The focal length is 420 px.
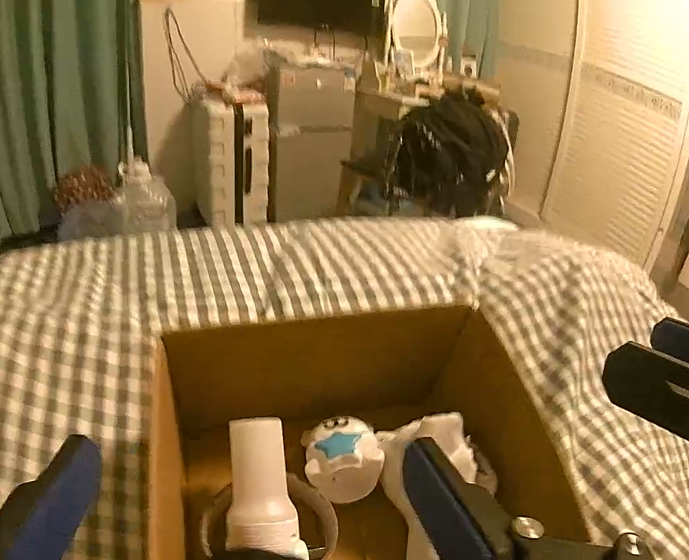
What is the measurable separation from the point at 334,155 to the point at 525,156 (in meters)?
1.41

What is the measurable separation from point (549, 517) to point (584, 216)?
2501 mm

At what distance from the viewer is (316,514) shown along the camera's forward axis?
0.24 meters

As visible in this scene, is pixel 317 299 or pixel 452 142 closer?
pixel 317 299

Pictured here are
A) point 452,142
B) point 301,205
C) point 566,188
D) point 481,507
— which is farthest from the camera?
point 566,188

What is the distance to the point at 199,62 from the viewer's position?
1757mm

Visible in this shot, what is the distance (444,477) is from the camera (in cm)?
9.7

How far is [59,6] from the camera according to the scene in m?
1.32

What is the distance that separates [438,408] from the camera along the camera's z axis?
0.33 metres

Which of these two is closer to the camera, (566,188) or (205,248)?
(205,248)

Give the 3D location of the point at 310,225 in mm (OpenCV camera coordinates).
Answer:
(-40, -66, 514)

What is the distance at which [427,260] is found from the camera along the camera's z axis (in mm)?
466

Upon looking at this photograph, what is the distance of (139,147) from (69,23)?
0.76 m

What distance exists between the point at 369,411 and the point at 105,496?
8.15 inches

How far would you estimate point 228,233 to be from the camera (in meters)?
0.48

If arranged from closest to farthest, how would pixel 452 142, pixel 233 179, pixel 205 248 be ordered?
pixel 205 248 < pixel 452 142 < pixel 233 179

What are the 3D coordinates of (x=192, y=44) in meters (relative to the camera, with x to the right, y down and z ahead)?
(-0.648, -1.147, 1.699)

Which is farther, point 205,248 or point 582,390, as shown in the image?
point 205,248

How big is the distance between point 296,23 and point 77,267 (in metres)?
1.97

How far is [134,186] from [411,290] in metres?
1.29

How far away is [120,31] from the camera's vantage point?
5.099 feet

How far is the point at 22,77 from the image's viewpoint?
138.1cm

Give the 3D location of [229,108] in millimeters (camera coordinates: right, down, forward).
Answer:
(-433, -707, 1573)
